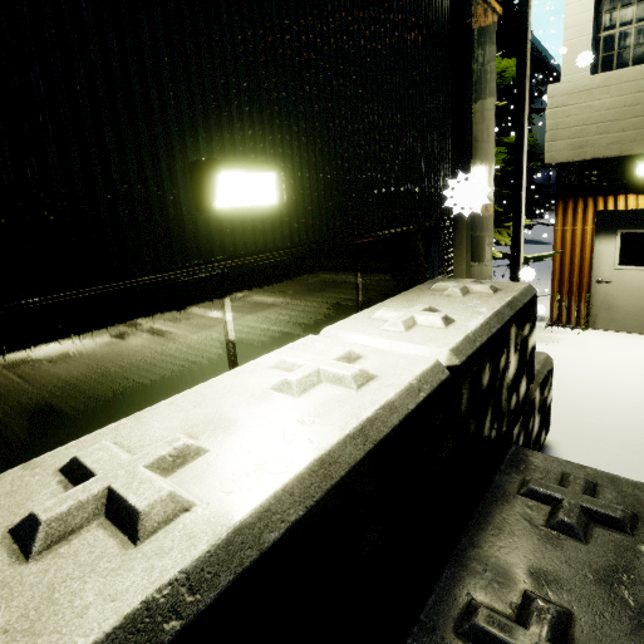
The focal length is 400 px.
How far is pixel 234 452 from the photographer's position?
1.43 m

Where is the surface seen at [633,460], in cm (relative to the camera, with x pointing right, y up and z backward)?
(330, -145, -442)

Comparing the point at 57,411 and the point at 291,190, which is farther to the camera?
the point at 291,190

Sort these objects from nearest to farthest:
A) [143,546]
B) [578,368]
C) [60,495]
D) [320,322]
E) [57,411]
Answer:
[143,546]
[60,495]
[57,411]
[320,322]
[578,368]

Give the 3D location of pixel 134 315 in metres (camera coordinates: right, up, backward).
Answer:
(-0.98, 0.04, -2.10)

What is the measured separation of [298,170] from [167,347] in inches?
57.5

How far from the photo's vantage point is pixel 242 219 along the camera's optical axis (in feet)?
7.90

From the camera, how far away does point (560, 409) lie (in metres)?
5.51

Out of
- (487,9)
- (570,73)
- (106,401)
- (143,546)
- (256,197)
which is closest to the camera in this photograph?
(143,546)

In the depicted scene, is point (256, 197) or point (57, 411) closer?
point (57, 411)

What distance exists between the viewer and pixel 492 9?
4.65 meters

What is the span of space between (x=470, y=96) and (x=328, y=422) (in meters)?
4.49

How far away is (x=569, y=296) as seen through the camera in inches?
343

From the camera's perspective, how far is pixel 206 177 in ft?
6.72

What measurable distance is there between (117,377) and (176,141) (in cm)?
125

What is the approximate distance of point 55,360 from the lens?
6.07 feet

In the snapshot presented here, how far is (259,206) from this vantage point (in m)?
2.34

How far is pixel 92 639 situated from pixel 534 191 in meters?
26.0

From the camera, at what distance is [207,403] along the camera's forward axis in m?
1.80

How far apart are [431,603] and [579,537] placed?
904 mm

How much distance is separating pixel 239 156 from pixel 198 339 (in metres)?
1.13

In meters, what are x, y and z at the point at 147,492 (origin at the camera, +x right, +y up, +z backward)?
(-0.50, -0.48, -1.18)

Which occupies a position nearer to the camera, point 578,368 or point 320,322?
point 320,322
